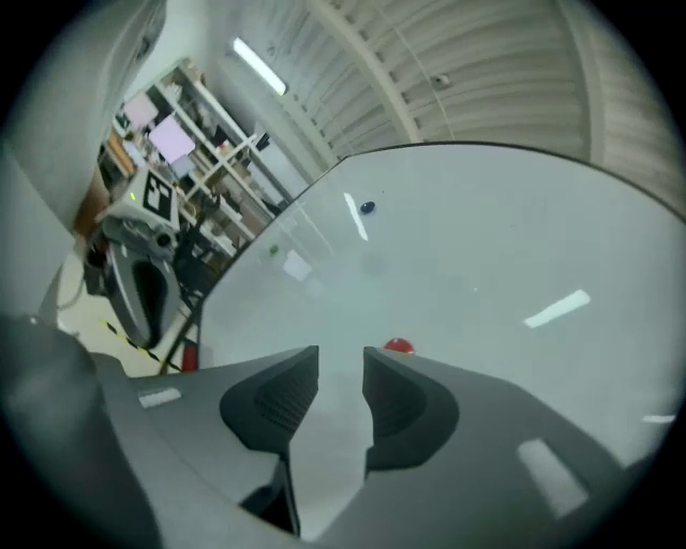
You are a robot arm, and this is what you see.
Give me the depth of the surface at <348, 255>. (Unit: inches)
Around 10.1 inches
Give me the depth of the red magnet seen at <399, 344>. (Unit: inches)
Around 5.5 inches
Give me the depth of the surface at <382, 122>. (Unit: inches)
Around 55.6 inches
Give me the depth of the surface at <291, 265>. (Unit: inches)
Around 12.9 inches
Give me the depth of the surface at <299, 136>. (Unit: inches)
Around 91.6 inches
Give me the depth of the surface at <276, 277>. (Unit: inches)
Around 13.1 inches
